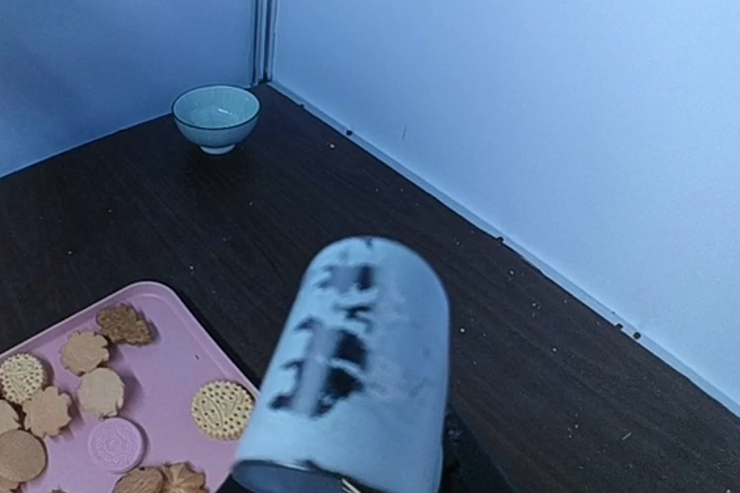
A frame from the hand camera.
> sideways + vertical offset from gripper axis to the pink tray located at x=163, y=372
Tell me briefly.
Shift 160 mm to the left and 180 mm down.
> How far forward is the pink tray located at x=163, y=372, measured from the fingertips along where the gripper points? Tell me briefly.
163 mm ahead.
